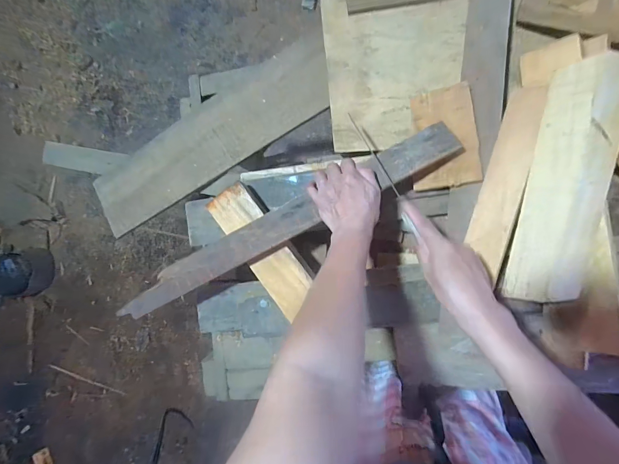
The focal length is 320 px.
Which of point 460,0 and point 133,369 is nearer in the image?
point 460,0

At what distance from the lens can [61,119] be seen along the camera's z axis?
4.588 feet

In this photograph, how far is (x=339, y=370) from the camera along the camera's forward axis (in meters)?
0.241

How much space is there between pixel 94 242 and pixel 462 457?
1.502 m

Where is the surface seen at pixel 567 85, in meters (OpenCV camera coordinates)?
(0.303, -0.172, 0.376)

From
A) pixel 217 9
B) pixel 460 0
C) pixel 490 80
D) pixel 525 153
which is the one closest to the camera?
pixel 525 153

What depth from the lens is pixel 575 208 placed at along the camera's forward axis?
1.183ft

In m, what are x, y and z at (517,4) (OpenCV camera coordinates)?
(0.330, -0.361, 0.507)

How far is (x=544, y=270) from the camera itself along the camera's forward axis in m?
0.378

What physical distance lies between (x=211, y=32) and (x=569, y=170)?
1.388 meters

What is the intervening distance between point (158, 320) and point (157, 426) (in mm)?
437

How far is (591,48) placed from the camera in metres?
0.424

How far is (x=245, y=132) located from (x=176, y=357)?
3.552 feet

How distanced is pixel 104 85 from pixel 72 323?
1014 millimetres

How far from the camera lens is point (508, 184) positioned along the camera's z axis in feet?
1.409

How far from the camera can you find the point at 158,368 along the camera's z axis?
1289 millimetres

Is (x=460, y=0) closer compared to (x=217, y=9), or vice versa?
(x=460, y=0)

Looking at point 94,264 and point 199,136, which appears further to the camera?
point 94,264

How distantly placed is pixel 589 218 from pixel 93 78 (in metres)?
1.720

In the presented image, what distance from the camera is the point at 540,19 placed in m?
0.500

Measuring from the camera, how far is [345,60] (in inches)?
21.47

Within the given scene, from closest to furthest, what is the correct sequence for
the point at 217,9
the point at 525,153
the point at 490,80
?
1. the point at 525,153
2. the point at 490,80
3. the point at 217,9

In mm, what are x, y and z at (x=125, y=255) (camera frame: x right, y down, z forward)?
(-770, 100, 1338)
